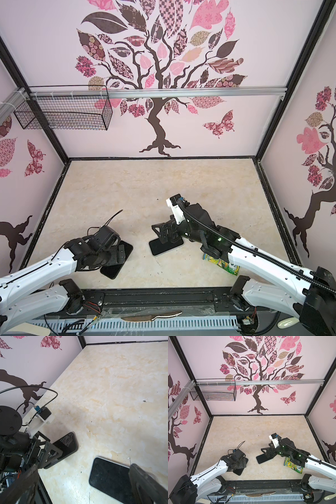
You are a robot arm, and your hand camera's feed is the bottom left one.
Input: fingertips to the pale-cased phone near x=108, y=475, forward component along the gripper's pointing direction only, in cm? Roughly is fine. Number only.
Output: 9
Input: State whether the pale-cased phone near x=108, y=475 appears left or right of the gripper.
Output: right
